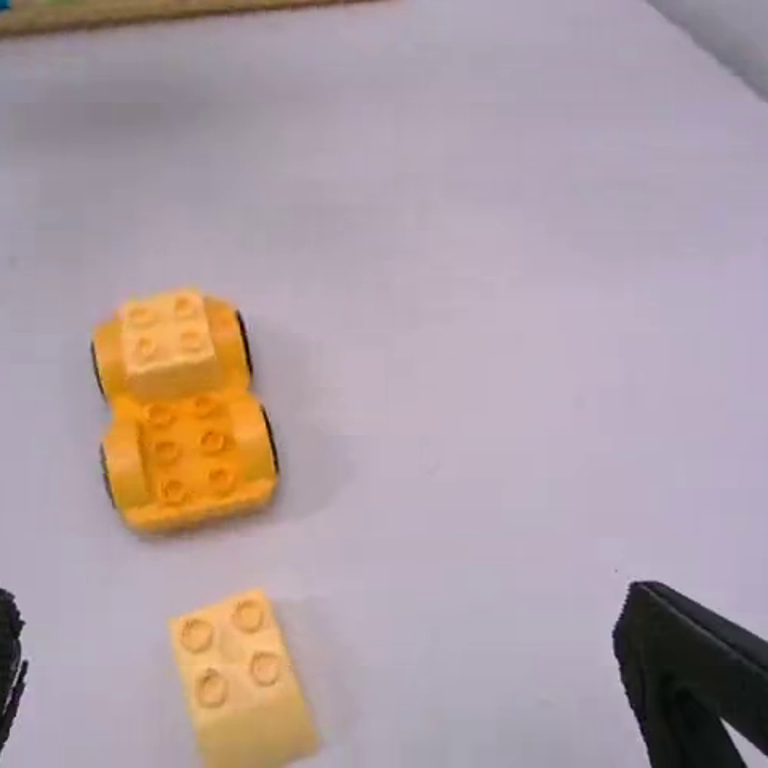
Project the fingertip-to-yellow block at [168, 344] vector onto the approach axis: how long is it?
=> 14.1cm.
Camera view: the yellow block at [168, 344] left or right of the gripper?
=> Left.
